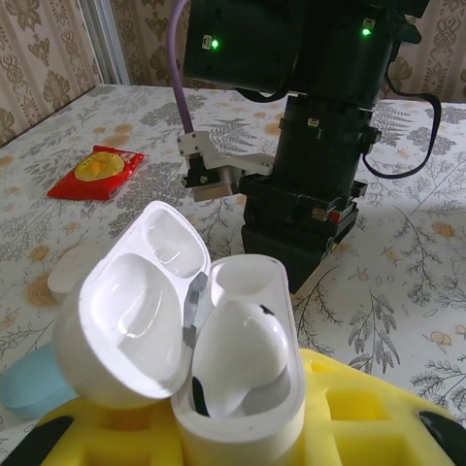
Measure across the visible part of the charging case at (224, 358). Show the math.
Real size ~ 3.8 cm
Opposite edges: (77, 283), (304, 399)
Apparent size = sqrt((304 - 77)**2 + (399 - 283)**2) = 255 px
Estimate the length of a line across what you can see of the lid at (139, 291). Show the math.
Real size ~ 2.2 cm
Opposite edges: (100, 260), (194, 335)
Apparent size = sqrt((194 - 100)**2 + (335 - 260)**2) = 120 px
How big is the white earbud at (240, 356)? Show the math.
Real size ~ 1.7 cm
Opposite edges: (240, 302), (240, 404)
Apparent size = 404 - 302 = 102 px
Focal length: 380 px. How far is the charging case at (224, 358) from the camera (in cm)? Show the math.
Depth = focal length * real size / apparent size = 380 * 3.8 / 255 = 5.7 cm
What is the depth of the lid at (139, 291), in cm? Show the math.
Depth = focal length * real size / apparent size = 380 * 2.2 / 120 = 7.0 cm
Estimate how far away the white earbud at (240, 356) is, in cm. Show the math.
Depth = focal length * real size / apparent size = 380 * 1.7 / 102 = 6.3 cm
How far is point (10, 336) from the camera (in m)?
0.306
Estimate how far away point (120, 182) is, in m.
0.454
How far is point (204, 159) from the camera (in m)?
0.280
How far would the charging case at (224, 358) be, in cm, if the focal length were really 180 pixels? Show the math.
Depth = focal length * real size / apparent size = 180 * 3.8 / 255 = 2.7 cm
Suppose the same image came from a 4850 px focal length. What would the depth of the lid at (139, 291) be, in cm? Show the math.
Depth = focal length * real size / apparent size = 4850 * 2.2 / 120 = 88.9 cm
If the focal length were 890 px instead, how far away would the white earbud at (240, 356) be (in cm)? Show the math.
Depth = focal length * real size / apparent size = 890 * 1.7 / 102 = 14.8 cm
